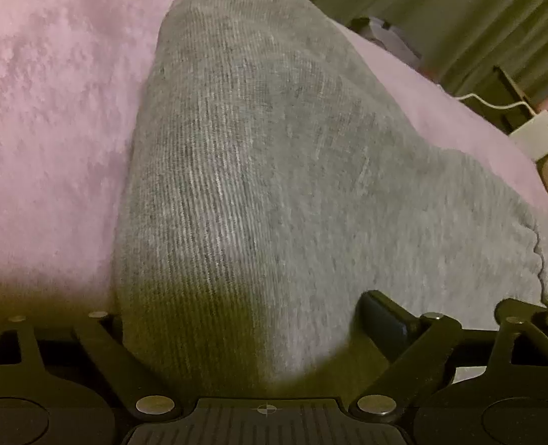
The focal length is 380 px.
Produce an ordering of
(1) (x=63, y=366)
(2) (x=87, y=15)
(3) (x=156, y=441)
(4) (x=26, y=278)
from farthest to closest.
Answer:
(2) (x=87, y=15)
(4) (x=26, y=278)
(1) (x=63, y=366)
(3) (x=156, y=441)

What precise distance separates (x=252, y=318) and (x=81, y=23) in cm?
18.2

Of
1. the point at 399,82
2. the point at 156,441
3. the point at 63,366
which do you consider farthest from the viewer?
the point at 399,82

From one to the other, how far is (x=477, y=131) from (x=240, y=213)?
471mm

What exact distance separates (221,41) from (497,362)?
0.139m

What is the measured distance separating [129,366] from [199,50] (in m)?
0.113

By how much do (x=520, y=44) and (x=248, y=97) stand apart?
54.57 inches

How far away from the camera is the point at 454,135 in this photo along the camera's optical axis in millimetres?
381

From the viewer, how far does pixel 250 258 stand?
4.31 inches

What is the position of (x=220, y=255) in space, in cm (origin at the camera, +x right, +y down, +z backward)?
(-1.5, 0.9, -10.3)

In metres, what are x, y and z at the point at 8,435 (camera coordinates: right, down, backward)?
(-0.045, 0.037, -0.044)

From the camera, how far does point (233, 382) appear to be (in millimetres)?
93

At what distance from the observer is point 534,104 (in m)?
1.119

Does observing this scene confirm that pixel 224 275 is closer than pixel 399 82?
Yes

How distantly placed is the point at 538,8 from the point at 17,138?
1445 millimetres

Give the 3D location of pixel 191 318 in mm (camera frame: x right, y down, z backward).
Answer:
(-21, 25, -93)

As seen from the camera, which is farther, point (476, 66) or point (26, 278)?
point (476, 66)

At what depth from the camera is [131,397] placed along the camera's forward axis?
0.206 ft

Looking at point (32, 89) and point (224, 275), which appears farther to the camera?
point (32, 89)

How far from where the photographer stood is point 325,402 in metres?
0.064

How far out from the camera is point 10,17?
140 millimetres

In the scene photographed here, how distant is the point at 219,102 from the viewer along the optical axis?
0.405 ft

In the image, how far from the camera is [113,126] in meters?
0.151
